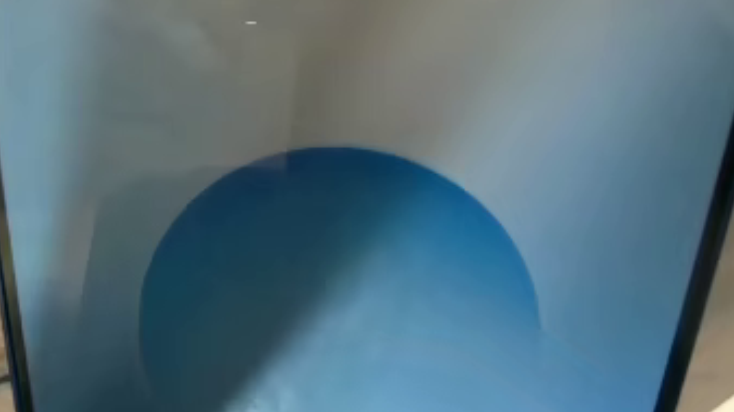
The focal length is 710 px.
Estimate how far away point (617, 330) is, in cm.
7.4
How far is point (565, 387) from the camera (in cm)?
7.7
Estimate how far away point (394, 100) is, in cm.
6.6
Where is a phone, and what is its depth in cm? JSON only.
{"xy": [361, 131], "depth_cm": 6.8}
